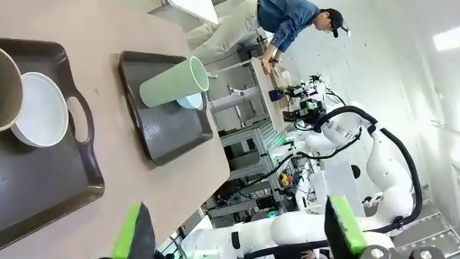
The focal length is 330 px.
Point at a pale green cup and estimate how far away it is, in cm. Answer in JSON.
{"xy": [183, 80], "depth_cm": 72.7}
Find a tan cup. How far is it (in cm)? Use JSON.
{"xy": [1, 73], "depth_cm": 26.2}
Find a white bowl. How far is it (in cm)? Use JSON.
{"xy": [41, 125], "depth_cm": 42.6}
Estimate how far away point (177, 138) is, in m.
0.884
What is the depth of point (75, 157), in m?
0.504
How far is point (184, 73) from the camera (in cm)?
72.4
